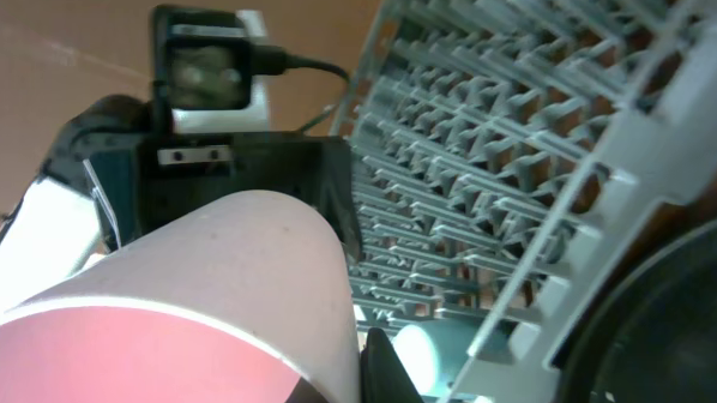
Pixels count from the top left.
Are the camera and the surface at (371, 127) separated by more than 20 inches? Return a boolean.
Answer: True
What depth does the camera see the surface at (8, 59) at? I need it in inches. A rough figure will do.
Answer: About 27 inches.
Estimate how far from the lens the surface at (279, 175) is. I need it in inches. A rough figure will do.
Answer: About 9 inches.
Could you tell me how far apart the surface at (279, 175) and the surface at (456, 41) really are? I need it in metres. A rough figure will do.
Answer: About 0.42 metres.
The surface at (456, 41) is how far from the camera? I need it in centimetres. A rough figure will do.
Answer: About 55 centimetres.
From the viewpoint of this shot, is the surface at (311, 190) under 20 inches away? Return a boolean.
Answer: True
